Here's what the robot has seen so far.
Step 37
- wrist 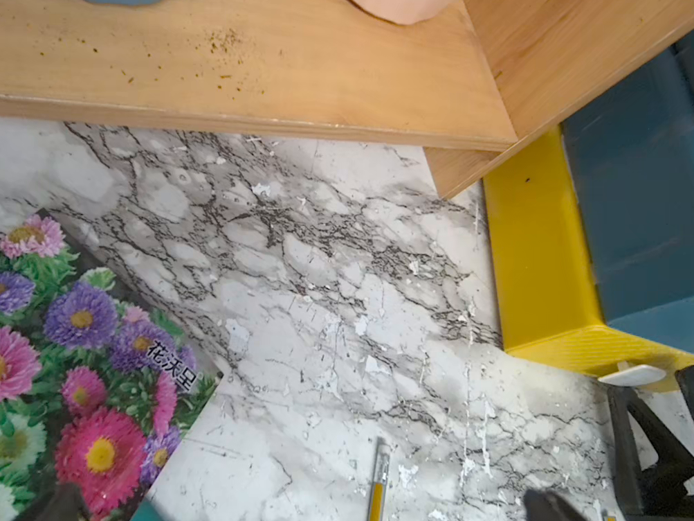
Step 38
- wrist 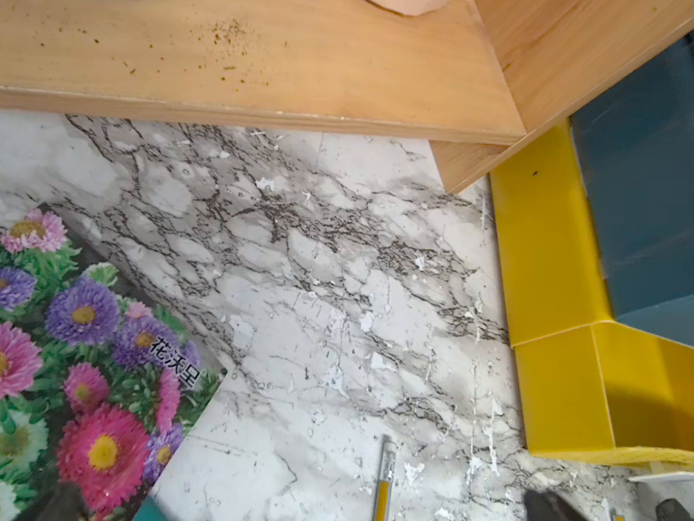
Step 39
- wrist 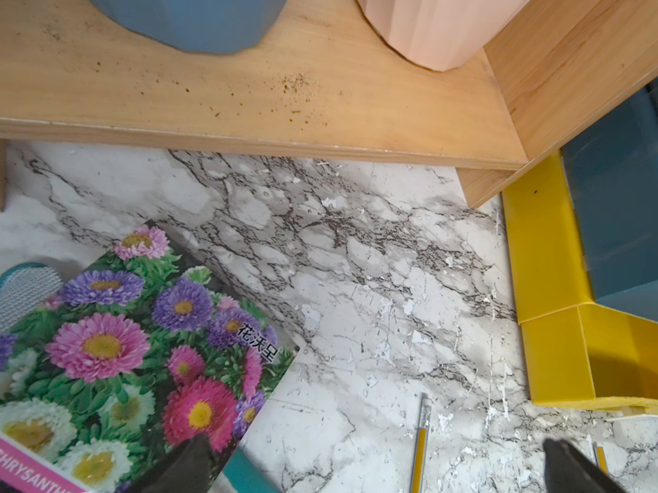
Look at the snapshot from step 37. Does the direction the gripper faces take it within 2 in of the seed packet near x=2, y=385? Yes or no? No
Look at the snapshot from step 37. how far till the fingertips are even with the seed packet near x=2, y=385 Something like 2.9 in.
